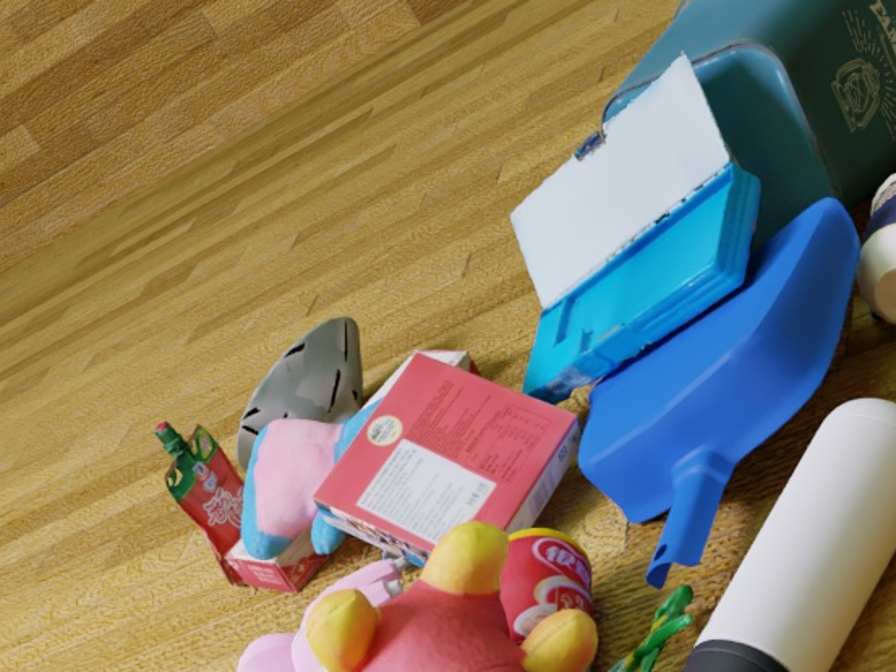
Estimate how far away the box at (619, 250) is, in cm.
107.2
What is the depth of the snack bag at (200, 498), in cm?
125.6
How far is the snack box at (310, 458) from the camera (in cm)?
128.1
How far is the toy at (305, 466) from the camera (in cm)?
118.5
